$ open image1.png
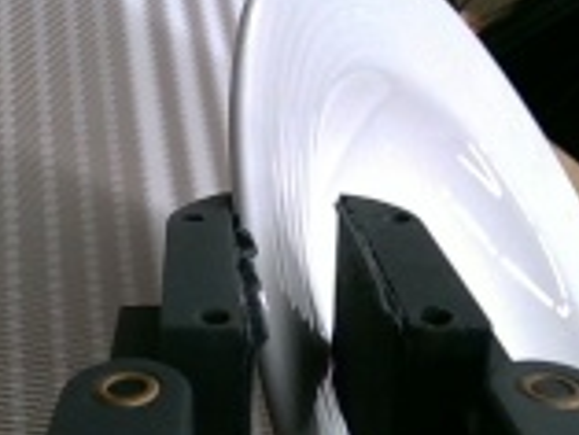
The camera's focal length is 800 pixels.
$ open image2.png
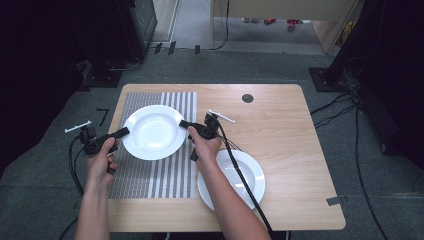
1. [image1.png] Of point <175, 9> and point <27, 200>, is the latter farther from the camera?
No
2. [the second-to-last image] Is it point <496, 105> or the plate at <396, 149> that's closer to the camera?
The plate at <396, 149>
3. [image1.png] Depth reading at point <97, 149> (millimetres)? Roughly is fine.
239 millimeters
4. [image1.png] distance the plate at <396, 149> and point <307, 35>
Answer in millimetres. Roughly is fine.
51 millimeters
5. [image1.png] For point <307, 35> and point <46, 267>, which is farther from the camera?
Point <46, 267>
